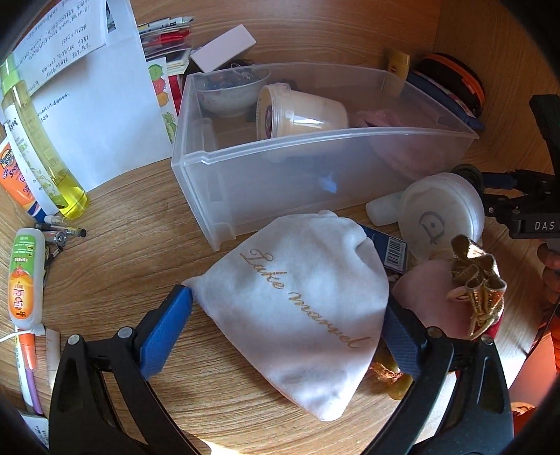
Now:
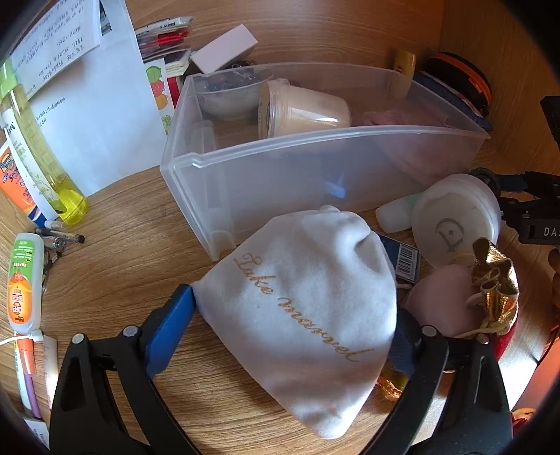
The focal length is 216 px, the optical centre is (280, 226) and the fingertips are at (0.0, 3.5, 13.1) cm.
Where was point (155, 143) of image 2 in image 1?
[155, 139]
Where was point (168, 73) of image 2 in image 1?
[169, 71]
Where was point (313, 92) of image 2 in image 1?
[312, 96]
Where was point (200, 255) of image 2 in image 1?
[202, 246]
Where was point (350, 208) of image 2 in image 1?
[343, 203]
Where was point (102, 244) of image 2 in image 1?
[104, 237]
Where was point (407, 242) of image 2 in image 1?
[395, 235]
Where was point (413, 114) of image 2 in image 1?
[406, 114]
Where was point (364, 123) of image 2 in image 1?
[359, 124]
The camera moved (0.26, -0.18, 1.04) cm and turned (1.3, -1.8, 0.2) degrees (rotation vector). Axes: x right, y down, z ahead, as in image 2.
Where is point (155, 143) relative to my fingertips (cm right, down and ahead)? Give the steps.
Same point in image 1: (155, 139)
Lens distortion: too large to triangulate
Estimated depth ≈ 18.0 cm
Right of the camera ≈ -12.6 cm
Down from the camera ≈ -8.4 cm
From the fingertips = (right, down, depth) - fingertips = (-12.6, -8.4, 18.0) - (0.0, 3.5, 13.1) = (-12.6, -11.9, 4.9) cm
Between the fingers? no
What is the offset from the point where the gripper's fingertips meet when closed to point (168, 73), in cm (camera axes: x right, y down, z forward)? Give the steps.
Same point in image 1: (169, 71)
Lens distortion: large, but it mostly cancels out here
With the camera's turn undone = (169, 71) rotated by (-1.3, 1.8, -0.2) degrees = (179, 81)
Shift in x = 179 - 168 = 11 px
Pixels from centre = 179 - 280 = -101 px
Depth = (focal length · move right - pixels from centre · move ahead) / shift = (216 · 0.26 - (-101) · 1.04) / 11 = (56.16 - (-105.04)) / 11 = 161.2 / 11 = 14.7 cm
Right of the camera ≈ -10.8 cm
Down from the camera ≈ -14.7 cm
From the fingertips = (right, down, depth) - fingertips = (-10.8, -14.7, 14.7) - (0.0, 3.5, 13.1) = (-10.8, -18.2, 1.6) cm
Between the fingers? no
